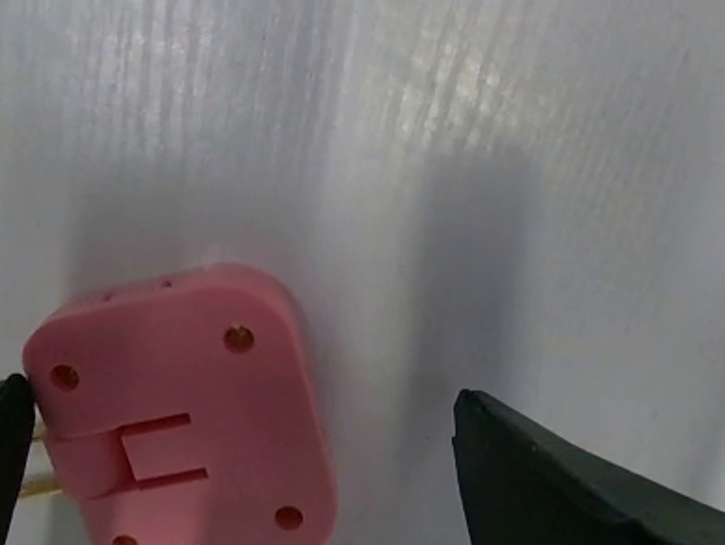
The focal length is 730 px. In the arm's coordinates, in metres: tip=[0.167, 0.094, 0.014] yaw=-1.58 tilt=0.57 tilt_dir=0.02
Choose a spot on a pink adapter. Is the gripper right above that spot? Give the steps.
Pink adapter: pixel (171, 384)
Going straight down, the gripper lands at: (241, 401)
Offset right in the image ≈ -0.013 m
Offset up in the image ≈ 0.005 m
Image right, in the arm's axes = (cos(yaw), sin(yaw)) = (cos(-1.58), sin(-1.58)) = (-0.009, -1.000)
Image up, in the arm's axes = (-sin(yaw), cos(yaw)) = (1.000, -0.009)
Move = offset right * image right + offset up * image up = -0.013 * (-0.009, -1.000) + 0.005 * (1.000, -0.009) = (0.005, 0.013) m
Target = tip + move = (0.167, 0.094) + (0.005, 0.013) = (0.172, 0.107) m
Distance to move = sqrt(0.005^2 + 0.013^2) = 0.014 m
Lined up (within 0.02 m)? 0.014 < 0.02, so yes
